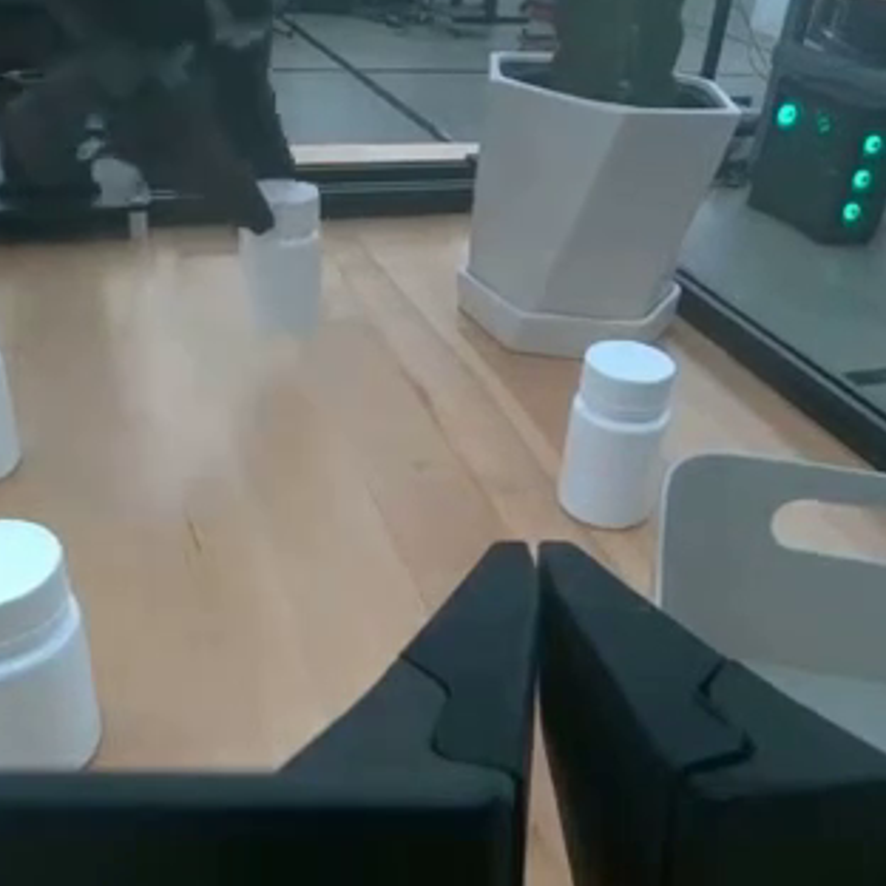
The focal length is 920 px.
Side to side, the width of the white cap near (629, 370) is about 35 mm.
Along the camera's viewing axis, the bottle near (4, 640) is 232 mm out.
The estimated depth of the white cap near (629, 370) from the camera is 362 mm.
